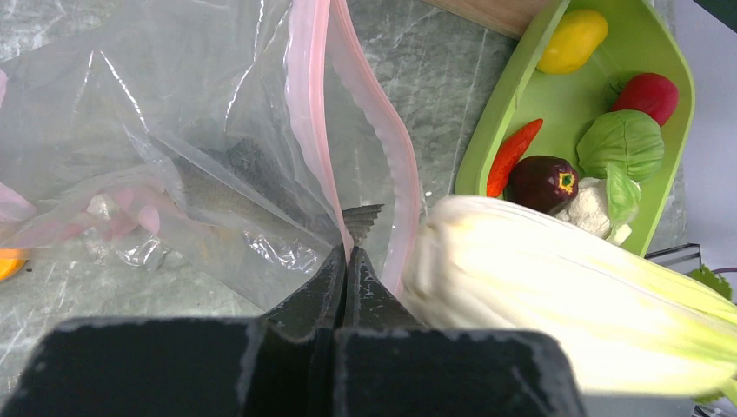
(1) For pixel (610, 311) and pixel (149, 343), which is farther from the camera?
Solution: Pixel (610, 311).
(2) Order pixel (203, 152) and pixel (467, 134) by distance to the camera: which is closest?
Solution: That's pixel (203, 152).
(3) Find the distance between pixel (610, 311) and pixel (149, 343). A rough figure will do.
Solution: ~140mm
